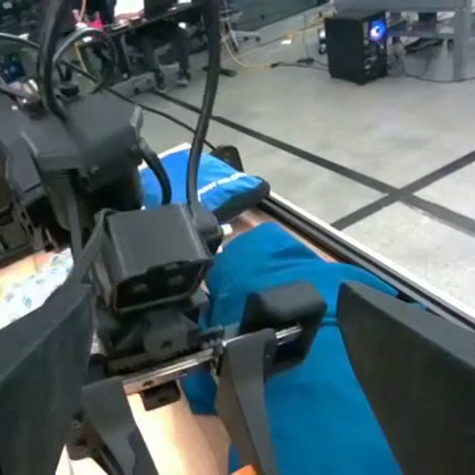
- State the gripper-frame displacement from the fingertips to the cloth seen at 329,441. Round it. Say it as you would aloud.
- Eight centimetres right, seventeen centimetres down, twelve centimetres forward.
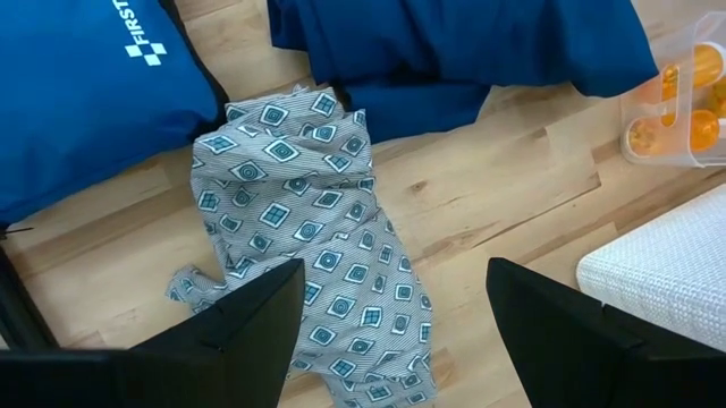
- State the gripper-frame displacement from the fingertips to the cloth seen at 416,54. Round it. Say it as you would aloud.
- Three centimetres right, seven centimetres up, twenty-three centimetres forward.
